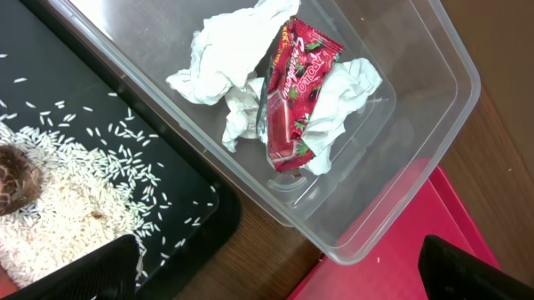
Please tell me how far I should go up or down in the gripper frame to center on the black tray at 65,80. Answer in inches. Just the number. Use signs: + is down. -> -1.0
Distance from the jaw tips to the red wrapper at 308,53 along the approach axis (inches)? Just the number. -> 7.1
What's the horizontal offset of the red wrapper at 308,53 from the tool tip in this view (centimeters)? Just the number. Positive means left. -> -2.3
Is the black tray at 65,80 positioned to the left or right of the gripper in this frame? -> left
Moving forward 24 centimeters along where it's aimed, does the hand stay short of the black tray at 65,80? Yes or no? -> no
